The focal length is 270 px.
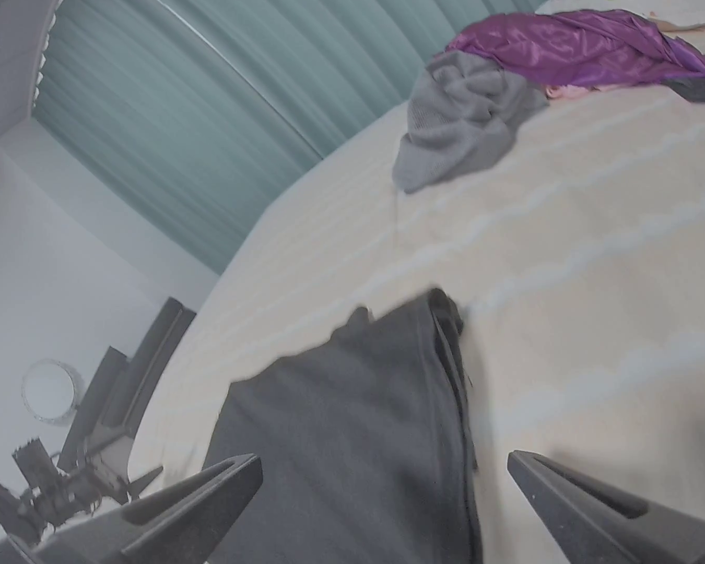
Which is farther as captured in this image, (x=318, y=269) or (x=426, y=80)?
(x=318, y=269)

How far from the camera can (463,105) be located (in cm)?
26.2

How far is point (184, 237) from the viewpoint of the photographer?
229.1 centimetres

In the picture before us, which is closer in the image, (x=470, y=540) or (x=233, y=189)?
(x=470, y=540)

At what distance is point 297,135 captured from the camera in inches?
61.18

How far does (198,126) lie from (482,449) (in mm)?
2135

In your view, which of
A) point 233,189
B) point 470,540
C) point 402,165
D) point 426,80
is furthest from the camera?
point 233,189

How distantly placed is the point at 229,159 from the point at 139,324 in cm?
155.6

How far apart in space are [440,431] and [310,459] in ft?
0.322

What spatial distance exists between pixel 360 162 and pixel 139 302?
239.1 centimetres

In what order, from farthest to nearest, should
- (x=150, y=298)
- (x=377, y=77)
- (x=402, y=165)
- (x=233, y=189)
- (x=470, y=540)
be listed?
1. (x=150, y=298)
2. (x=233, y=189)
3. (x=377, y=77)
4. (x=402, y=165)
5. (x=470, y=540)

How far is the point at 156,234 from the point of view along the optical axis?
87.29 inches

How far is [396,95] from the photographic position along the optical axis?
4.264 ft

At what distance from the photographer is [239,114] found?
1495mm

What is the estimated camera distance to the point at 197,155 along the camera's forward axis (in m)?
1.725

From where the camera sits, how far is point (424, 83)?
0.929ft

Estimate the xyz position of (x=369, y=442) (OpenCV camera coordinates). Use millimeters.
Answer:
(9, 94, 142)

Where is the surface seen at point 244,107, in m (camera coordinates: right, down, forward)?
(-0.653, -1.058, 1.463)

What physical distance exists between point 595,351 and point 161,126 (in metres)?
2.356

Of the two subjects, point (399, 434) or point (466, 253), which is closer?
point (399, 434)

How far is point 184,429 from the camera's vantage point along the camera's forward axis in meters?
0.405

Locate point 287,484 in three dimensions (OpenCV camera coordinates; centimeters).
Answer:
(-5.0, 14.3, 16.0)

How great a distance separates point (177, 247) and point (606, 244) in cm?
285.5
